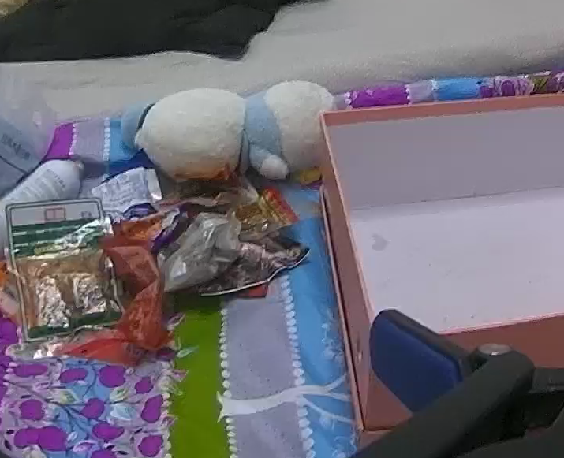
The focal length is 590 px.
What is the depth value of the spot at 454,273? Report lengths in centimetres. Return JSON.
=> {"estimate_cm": 53.5}
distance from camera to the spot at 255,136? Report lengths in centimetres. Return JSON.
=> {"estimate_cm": 64.0}
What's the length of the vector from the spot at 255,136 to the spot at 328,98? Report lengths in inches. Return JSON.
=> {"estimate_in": 3.7}
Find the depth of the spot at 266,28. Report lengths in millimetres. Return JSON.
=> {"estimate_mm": 984}
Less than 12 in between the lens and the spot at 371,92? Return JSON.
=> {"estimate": false}
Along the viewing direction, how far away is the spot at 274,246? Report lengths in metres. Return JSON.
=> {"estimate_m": 0.565}
